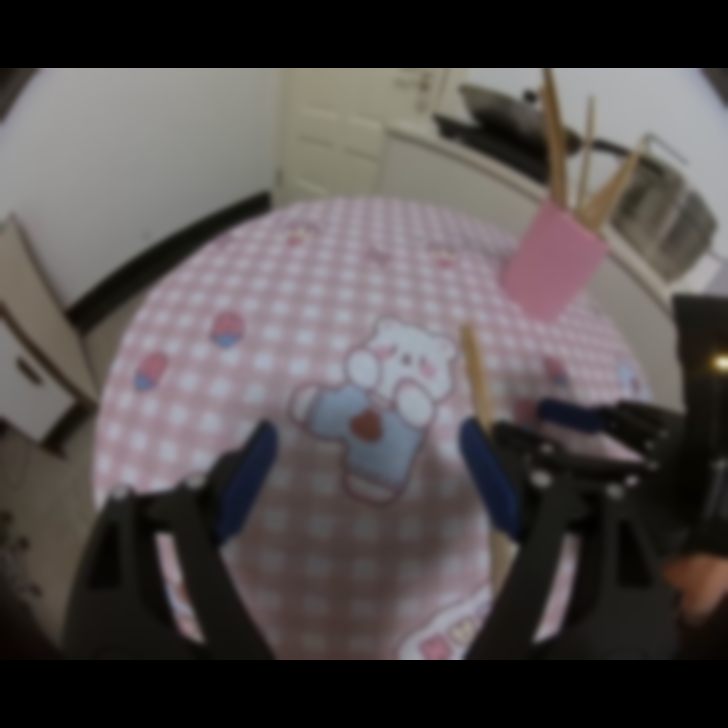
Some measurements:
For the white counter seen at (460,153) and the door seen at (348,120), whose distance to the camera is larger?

The door

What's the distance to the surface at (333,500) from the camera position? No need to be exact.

6in

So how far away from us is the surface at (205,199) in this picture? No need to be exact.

46in

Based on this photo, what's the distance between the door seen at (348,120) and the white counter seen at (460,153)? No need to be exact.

33in

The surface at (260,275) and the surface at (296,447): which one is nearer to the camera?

The surface at (296,447)

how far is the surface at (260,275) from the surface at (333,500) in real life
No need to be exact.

7in

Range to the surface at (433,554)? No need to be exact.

5in

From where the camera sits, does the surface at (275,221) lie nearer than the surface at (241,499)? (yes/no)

No

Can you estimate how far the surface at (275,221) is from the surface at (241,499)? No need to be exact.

11in

